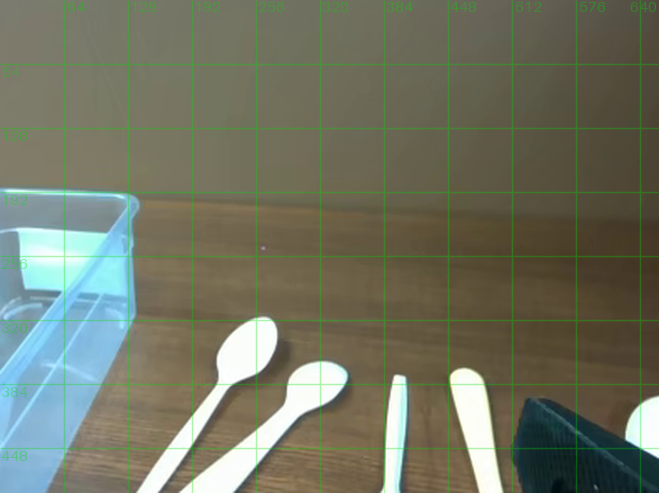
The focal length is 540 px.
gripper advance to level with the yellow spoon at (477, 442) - 7 in
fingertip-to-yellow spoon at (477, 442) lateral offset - 5 in right
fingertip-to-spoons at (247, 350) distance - 12 in
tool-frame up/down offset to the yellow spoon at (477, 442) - 7 in down
